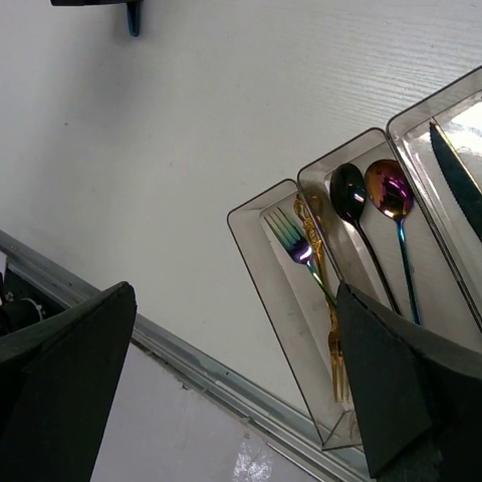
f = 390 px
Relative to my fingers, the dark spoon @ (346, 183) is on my right.
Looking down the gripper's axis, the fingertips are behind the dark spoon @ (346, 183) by 7.5 inches.
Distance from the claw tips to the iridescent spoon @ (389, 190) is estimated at 8.8 inches.
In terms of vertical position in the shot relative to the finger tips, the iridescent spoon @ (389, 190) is further up.
